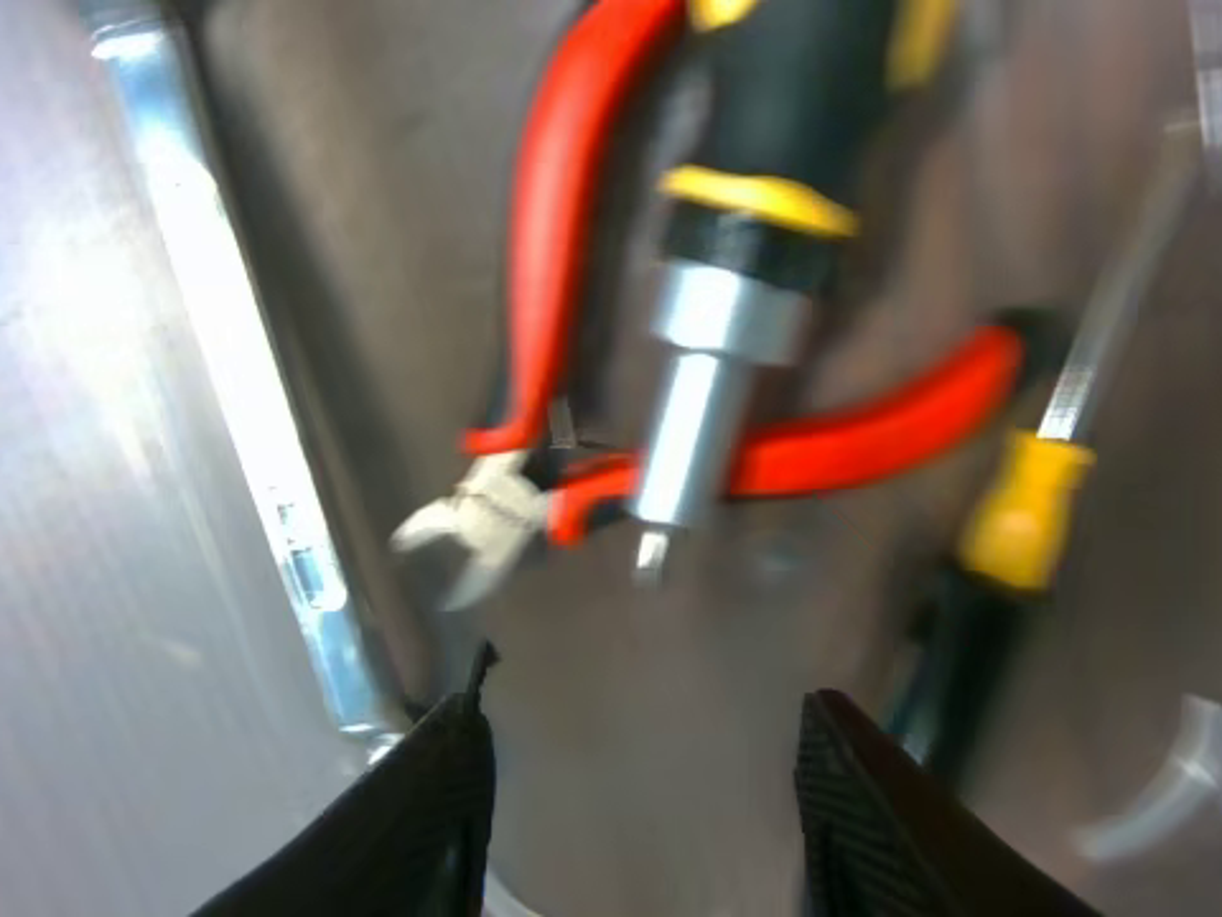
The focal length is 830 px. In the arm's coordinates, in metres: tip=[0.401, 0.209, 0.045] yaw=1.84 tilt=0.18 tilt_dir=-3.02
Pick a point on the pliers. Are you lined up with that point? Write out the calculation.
Pliers: pixel (523, 500)
Spot straight below the gripper: (634, 573)
Offset right in the image ≈ -0.018 m
Offset up in the image ≈ 0.016 m
Image right, in the arm's axes = (cos(yaw), sin(yaw)) = (cos(1.84), sin(1.84)) = (-0.266, 0.964)
Image up, in the arm's axes = (-sin(yaw), cos(yaw)) = (-0.964, -0.266)
Move = offset right · image right + offset up · image up = -0.018 · (-0.266, 0.964) + 0.016 · (-0.964, -0.266) = (-0.011, -0.022) m
New position = tip + move = (0.401, 0.209) + (-0.011, -0.022) = (0.390, 0.187) m
Length of the move = √((-0.011)² + (-0.022)²) = 0.025 m
Lined up (within 0.02 m)? 0.025 ≥ 0.02, so no
